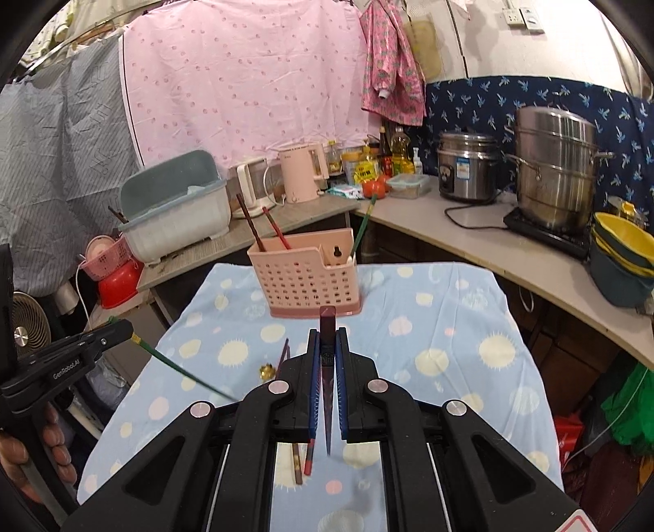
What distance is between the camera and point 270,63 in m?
0.81

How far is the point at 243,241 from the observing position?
0.74 metres

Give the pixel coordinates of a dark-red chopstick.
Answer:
(328, 393)

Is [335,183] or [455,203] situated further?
[335,183]

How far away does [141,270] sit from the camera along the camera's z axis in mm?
767

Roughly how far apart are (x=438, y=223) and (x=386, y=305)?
37.8 cm

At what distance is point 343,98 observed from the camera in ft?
3.51

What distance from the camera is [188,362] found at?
0.42 meters

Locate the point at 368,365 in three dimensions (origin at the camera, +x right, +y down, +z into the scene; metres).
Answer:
(0.014, 0.033, 0.089)

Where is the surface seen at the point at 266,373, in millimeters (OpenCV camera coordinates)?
(-99, 155, 372)

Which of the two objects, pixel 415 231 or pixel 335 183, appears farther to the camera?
pixel 335 183

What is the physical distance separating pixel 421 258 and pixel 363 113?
84.6 centimetres

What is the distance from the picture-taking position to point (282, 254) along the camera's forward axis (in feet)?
1.36

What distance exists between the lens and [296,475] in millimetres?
228

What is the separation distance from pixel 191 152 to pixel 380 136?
913 millimetres

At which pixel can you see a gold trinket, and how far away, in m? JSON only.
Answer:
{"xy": [268, 371], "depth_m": 0.373}

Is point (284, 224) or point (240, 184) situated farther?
point (240, 184)

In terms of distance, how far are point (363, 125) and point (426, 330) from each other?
1.17 m

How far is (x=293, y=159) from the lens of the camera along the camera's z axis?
0.91m
